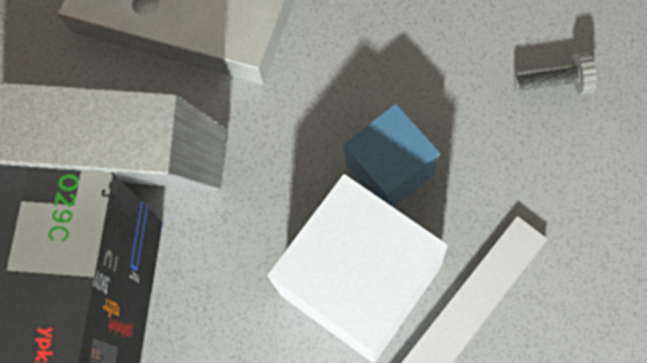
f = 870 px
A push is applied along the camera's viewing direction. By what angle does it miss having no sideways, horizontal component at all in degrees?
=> 17
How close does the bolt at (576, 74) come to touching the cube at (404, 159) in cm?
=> 5
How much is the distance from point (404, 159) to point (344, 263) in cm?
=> 6
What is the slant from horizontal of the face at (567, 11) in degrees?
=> 0
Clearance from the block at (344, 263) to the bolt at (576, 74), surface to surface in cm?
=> 9
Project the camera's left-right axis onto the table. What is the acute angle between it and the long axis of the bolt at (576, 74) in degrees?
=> 7
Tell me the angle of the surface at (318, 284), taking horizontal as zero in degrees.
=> 0
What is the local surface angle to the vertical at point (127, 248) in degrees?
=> 0
